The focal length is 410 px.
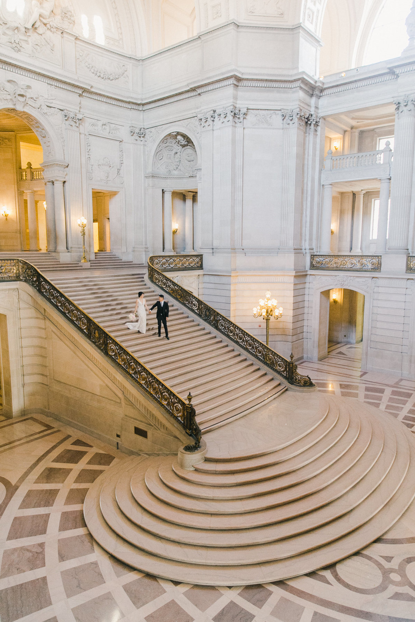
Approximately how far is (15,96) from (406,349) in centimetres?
1663

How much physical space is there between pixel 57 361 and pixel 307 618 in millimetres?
8555

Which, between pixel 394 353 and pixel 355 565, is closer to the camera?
pixel 355 565

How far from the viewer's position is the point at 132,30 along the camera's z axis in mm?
17953

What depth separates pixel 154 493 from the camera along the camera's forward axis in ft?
23.7

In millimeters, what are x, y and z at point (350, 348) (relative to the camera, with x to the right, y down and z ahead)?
(6833, 1814, 19766)

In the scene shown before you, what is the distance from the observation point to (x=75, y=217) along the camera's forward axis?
55.1 feet

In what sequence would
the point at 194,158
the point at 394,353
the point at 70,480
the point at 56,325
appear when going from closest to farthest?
the point at 70,480, the point at 56,325, the point at 394,353, the point at 194,158

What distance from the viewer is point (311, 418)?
9742mm

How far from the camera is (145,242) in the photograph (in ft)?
62.6

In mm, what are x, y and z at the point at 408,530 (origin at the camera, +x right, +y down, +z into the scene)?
(3442, 3761, 7051)

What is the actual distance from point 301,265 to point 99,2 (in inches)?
538

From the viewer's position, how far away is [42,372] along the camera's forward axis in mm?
12125

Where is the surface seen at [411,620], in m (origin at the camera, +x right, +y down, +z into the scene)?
(2.62, 3.99, 5.31)

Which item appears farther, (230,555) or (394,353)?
(394,353)

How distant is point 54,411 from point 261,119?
41.4ft

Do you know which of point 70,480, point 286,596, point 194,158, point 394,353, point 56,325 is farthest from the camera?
point 194,158

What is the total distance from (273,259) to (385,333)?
5035 millimetres

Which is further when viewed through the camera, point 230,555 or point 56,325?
point 56,325

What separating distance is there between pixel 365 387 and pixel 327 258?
18.0 ft

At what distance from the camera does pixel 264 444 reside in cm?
839

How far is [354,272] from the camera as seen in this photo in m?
16.0

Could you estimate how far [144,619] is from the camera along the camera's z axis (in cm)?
530
